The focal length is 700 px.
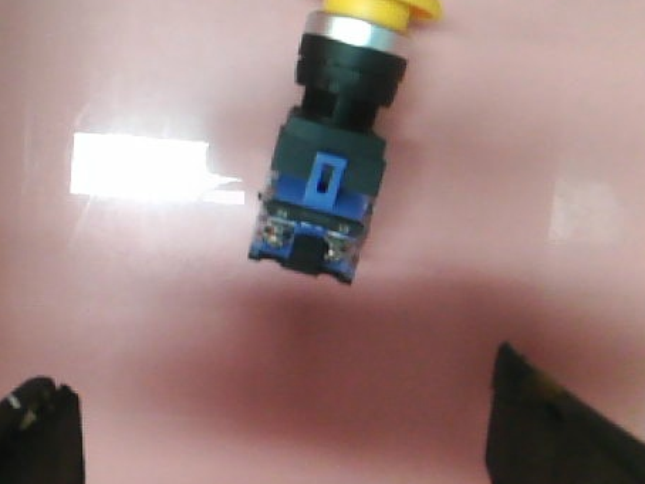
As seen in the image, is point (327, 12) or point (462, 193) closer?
point (327, 12)

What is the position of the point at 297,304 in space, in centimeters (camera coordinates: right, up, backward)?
(-0.8, -2.0, -22.1)

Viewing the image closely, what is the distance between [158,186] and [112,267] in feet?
0.10

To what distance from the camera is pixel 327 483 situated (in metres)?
0.23

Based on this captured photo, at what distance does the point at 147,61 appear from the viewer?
208 millimetres

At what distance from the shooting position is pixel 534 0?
0.22 meters

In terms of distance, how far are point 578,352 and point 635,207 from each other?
0.05 meters

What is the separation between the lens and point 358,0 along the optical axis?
0.18m

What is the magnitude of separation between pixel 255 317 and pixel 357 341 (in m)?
0.03

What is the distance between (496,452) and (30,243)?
0.502 ft

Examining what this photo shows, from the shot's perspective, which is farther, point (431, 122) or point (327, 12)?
point (431, 122)

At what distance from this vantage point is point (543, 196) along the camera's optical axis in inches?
8.87

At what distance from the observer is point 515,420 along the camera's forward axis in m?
0.11

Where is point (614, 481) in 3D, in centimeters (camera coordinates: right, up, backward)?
(3.2, -2.7, -8.1)

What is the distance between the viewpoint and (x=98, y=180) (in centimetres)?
20.9

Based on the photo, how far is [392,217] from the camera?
8.70 inches

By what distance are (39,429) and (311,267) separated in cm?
9.9

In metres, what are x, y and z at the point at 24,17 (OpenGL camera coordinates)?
(-0.089, 0.067, -0.203)

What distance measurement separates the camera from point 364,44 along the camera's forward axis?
7.01 inches

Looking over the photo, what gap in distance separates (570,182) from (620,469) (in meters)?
0.15

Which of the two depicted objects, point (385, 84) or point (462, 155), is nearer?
point (385, 84)
